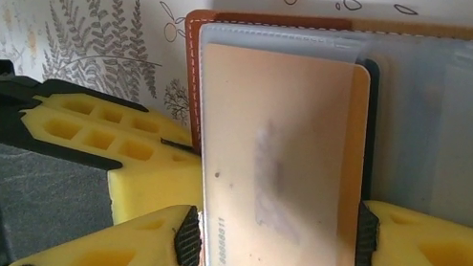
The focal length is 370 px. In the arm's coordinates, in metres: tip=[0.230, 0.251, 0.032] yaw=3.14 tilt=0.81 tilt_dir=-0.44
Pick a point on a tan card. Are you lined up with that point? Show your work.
Tan card: at (279, 165)
Going straight down, the gripper lands at: (297, 209)
Offset right in the image ≈ -0.005 m
Offset up in the image ≈ 0.011 m
Image right, in the arm's axes = (cos(yaw), sin(yaw)) = (cos(3.14), sin(3.14)) = (-1.000, 0.002)
Image up, in the arm's axes = (-sin(yaw), cos(yaw)) = (-0.002, -1.000)
Move = offset right × image right + offset up × image up = -0.005 × (-1.000, 0.002) + 0.011 × (-0.002, -1.000) = (0.005, -0.011) m
New position = tip + move = (0.230, 0.251) + (0.005, -0.011) = (0.235, 0.240) m
Distance to move = √(0.005² + (-0.011)²) = 0.012 m
Lined up (within 0.02 m)? 0.012 < 0.02, so yes
